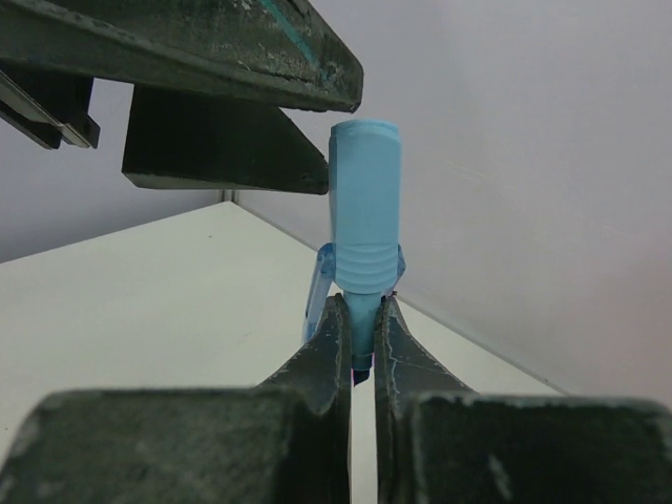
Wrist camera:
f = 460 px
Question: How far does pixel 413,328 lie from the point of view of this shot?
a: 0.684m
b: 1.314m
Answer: a: 0.684m

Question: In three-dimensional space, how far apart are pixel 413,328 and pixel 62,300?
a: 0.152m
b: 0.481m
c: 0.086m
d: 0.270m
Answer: b: 0.481m

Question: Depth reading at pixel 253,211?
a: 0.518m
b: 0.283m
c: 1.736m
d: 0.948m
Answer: d: 0.948m

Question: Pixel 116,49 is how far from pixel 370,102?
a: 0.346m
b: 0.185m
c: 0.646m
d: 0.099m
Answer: c: 0.646m

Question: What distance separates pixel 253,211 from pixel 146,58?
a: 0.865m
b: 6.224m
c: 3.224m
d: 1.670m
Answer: a: 0.865m

